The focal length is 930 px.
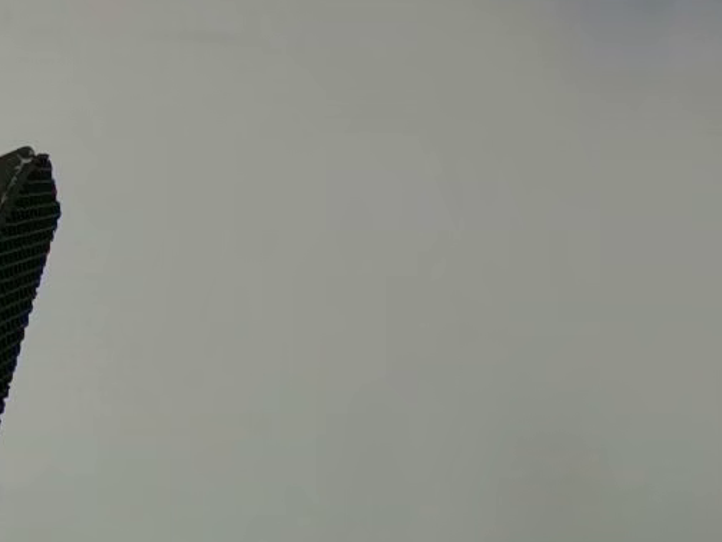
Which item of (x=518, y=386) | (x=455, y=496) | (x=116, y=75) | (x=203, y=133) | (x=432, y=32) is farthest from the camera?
(x=432, y=32)

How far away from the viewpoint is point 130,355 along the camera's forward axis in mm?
283

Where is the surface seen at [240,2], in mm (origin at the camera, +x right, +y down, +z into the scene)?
(-61, -135, 458)

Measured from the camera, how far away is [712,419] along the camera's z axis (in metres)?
0.276

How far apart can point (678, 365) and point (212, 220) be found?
0.535 feet

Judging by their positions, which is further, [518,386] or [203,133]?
[203,133]

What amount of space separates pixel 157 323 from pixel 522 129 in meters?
0.176

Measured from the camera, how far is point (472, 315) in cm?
30.3

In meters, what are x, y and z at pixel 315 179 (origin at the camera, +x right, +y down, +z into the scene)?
(-0.018, -0.035, 0.352)

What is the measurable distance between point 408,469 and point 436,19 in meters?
0.263

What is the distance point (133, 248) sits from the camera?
12.52 inches

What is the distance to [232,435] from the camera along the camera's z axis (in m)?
0.263

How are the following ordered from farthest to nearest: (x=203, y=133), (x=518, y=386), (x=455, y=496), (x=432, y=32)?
(x=432, y=32) → (x=203, y=133) → (x=518, y=386) → (x=455, y=496)

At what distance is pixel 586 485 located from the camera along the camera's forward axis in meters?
0.258

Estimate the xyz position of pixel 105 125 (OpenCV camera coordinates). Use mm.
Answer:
(-105, -60, 373)

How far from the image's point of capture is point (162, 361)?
0.282 metres

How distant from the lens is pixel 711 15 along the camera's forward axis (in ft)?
1.545

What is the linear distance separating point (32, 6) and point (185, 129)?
13.6 centimetres

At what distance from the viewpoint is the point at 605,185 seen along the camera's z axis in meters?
0.358

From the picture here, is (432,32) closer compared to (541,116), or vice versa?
(541,116)

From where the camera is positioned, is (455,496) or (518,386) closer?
(455,496)

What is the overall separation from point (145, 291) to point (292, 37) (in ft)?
0.582

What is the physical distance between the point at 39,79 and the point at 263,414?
0.685 ft
